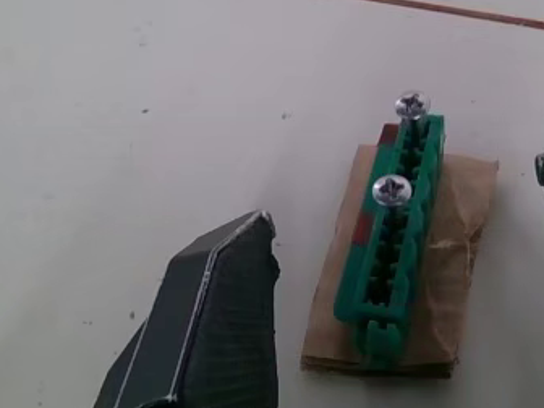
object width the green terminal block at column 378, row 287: 0.01 m
